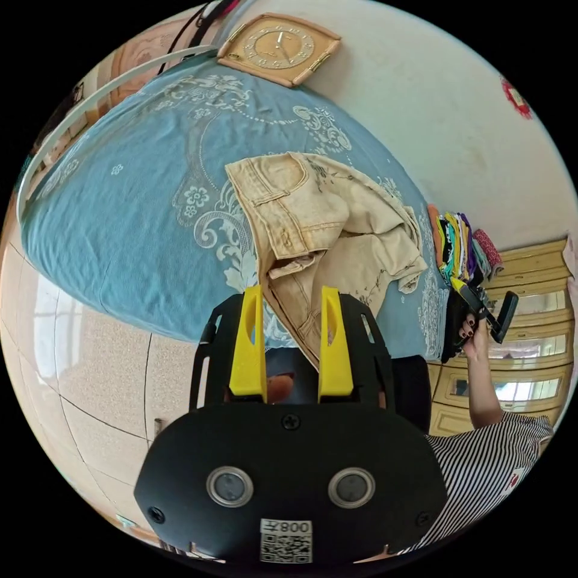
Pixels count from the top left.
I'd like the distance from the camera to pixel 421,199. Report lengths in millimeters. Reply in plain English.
From the viewpoint of this photo, pixel 421,199 is 701 mm away.
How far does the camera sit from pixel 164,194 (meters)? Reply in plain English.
Seen from the camera, pixel 164,194 lies at a depth of 0.175 m.
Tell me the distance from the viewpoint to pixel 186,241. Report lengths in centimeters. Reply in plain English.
The depth of pixel 186,241 is 19.1 cm.
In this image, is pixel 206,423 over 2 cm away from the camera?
Yes.
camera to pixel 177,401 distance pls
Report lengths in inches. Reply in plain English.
Along the camera's viewing axis, pixel 177,401 is 22.1 in out.
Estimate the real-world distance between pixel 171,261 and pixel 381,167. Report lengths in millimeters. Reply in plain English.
The straight-line distance between pixel 171,261 and pixel 381,167 is 739 mm.
